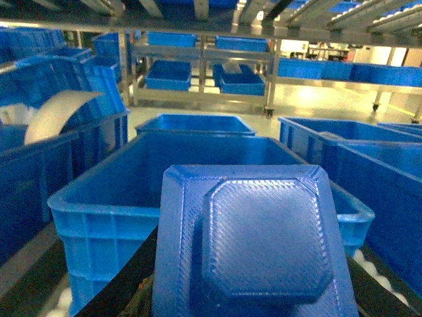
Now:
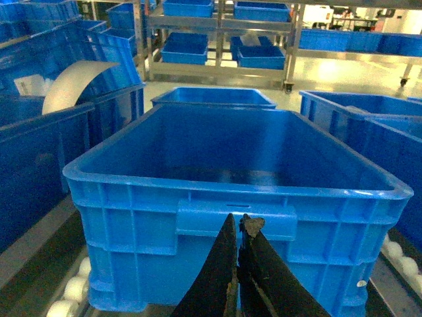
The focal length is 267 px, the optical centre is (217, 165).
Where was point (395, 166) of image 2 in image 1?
[366, 189]
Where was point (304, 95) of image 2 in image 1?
[282, 121]
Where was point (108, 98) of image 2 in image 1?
[92, 126]
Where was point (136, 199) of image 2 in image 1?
[119, 228]
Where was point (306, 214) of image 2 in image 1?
hidden
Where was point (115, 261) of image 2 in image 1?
[96, 291]
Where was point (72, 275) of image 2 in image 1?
[51, 307]
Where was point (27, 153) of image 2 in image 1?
[9, 183]
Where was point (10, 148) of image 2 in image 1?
out of view
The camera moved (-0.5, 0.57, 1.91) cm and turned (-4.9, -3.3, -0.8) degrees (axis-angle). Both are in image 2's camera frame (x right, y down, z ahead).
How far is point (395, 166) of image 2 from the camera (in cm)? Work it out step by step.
In image 1: (366, 189)
Lens distortion: small
With the camera's turn undone = (366, 189) rotated by (4.9, 3.3, 0.8) degrees = (386, 169)
Parallax in x = 386 − 395 = -9 px, too small to triangulate
Depth ≈ 47.5 cm
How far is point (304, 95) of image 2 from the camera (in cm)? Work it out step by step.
In image 1: (282, 121)
Lens distortion: small
With the camera's turn undone = (282, 121) rotated by (4.9, 3.3, 0.8) degrees = (301, 97)
Parallax in x = 301 − 304 = -3 px, too small to triangulate
Depth ≈ 96.1 cm
